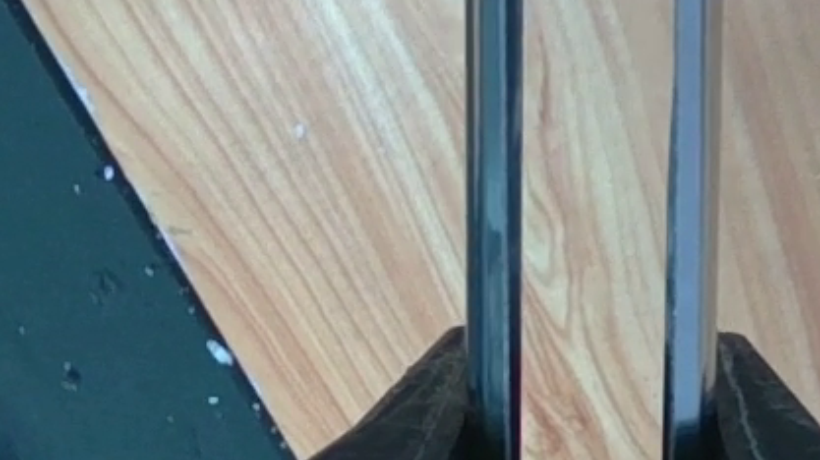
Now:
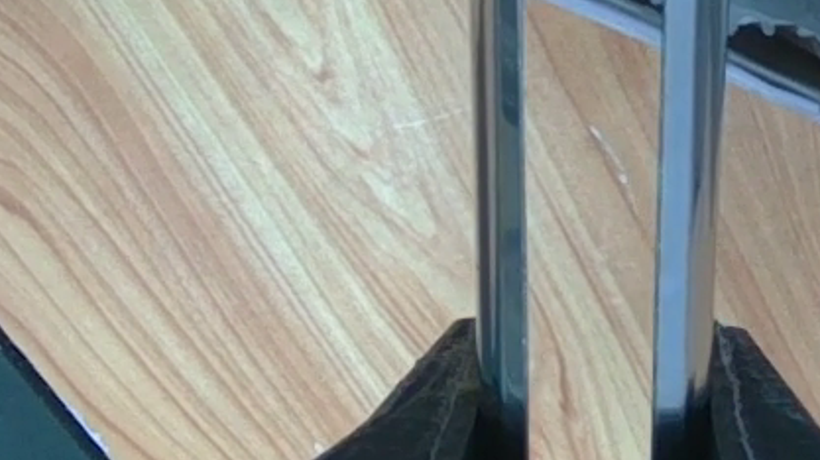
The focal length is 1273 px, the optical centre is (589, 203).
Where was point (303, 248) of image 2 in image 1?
out of view
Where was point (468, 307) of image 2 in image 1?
out of view
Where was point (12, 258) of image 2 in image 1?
out of view
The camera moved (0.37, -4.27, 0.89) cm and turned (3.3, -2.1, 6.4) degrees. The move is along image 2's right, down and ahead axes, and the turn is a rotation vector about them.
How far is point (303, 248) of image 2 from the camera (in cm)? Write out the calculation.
Match in image 1: out of view, so can't triangulate
Estimated depth ≈ 23.4 cm
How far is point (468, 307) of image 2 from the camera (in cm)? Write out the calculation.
Match in image 1: out of view, so can't triangulate
Estimated depth ≈ 24.0 cm
